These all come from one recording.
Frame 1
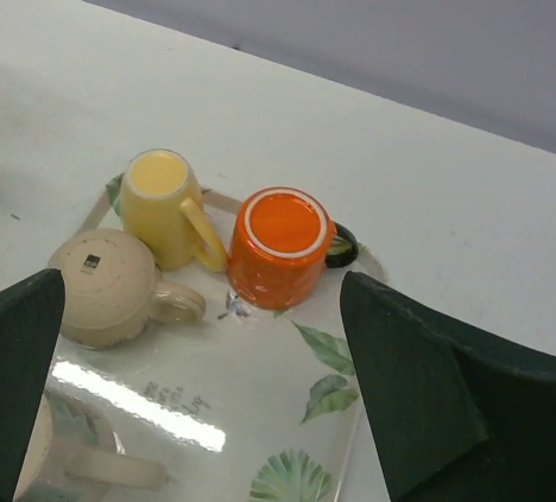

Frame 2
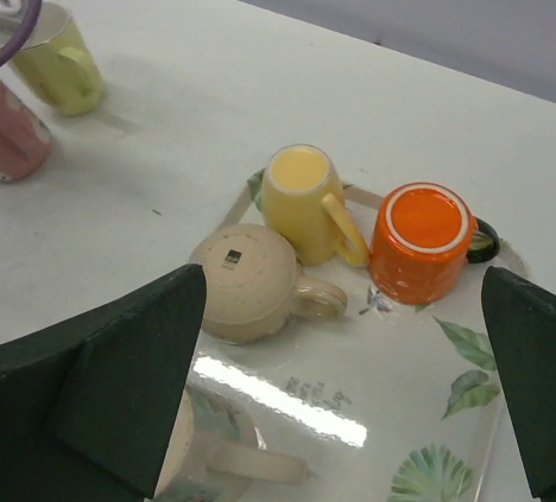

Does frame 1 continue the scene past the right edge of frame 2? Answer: Yes
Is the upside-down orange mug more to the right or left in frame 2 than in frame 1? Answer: Right
